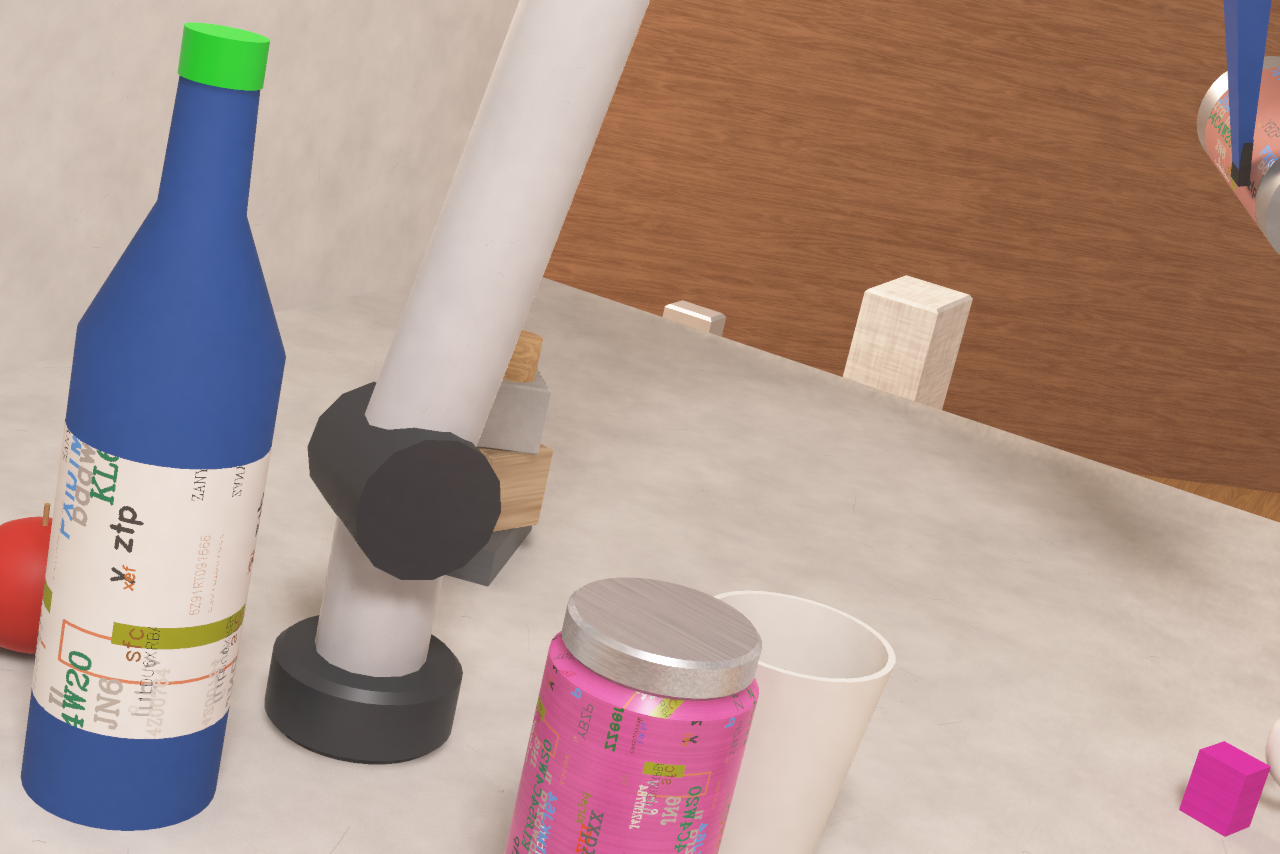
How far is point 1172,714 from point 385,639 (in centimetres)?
48.1

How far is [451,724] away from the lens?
2.687 ft

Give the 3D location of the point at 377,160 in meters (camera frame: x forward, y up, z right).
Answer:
(1.464, 0.212, -0.209)

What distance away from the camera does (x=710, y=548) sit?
1125 mm

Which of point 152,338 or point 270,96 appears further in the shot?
point 270,96

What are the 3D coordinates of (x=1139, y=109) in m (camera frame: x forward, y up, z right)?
(4.117, 0.710, 1.117)

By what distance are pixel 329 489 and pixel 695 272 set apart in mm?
3257

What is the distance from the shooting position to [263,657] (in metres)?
0.864

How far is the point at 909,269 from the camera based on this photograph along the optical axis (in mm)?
4122

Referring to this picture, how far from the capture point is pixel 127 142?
3.916 feet

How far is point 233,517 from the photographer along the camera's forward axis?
681 mm

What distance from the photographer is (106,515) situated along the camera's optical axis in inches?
26.18

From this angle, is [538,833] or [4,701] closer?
[538,833]

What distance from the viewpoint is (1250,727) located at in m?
1.039

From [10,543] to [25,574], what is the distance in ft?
0.056

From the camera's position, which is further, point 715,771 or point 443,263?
point 443,263

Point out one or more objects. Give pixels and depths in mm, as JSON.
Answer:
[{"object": "block", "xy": [1224, 788], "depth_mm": 900}, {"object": "jar", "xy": [638, 723], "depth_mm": 621}]

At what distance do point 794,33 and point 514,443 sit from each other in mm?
3011
